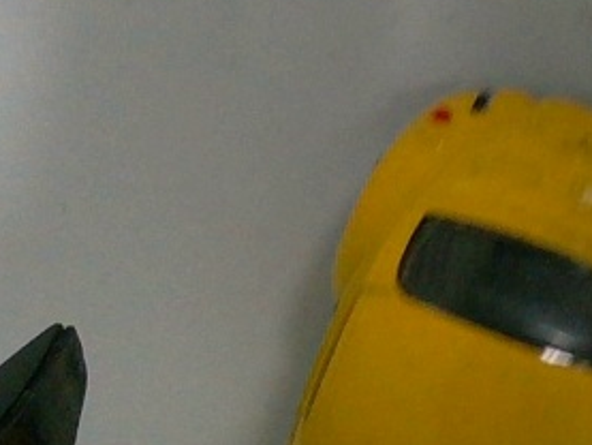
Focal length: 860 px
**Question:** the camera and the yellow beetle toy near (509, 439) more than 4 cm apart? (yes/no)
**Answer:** yes

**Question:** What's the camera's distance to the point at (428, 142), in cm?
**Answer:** 10.0

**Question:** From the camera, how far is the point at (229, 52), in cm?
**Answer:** 12.7

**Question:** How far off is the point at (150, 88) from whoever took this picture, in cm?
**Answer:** 13.1

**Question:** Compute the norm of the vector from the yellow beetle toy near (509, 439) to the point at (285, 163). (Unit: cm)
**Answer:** 5.6

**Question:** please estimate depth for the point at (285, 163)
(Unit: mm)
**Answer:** 127

